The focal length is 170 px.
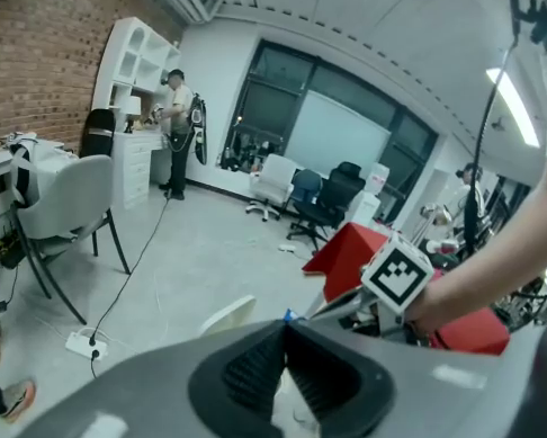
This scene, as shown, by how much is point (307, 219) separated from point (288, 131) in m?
1.591

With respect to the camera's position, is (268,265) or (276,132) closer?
(268,265)

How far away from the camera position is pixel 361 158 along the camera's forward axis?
8.807 ft

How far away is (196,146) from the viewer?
6.069ft

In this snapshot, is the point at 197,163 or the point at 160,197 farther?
the point at 197,163

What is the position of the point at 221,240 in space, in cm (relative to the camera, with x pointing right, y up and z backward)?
(-49.9, -19.8, -157.0)

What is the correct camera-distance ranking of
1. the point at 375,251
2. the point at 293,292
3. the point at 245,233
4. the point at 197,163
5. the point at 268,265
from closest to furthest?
the point at 375,251 < the point at 293,292 < the point at 268,265 < the point at 245,233 < the point at 197,163

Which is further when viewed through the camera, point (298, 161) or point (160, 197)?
point (298, 161)

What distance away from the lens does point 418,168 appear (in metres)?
2.669

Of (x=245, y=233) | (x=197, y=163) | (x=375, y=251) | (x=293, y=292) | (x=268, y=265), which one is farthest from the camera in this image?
(x=197, y=163)

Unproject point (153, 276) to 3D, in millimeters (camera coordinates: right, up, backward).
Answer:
(-803, -363, -961)

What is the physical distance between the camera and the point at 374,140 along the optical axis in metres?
2.578

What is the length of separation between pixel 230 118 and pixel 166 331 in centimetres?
271.9

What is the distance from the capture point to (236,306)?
0.336 meters

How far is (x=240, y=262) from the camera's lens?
137.3cm

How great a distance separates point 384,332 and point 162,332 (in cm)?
98.8

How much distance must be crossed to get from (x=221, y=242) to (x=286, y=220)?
4.030 ft

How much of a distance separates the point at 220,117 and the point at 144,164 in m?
1.251

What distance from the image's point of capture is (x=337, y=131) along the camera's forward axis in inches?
100.83

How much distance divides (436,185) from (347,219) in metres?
1.754

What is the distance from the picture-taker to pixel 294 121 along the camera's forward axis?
99.30 inches

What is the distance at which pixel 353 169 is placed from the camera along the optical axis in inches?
76.49

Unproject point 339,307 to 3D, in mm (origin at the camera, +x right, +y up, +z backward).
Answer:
(102, -136, -228)
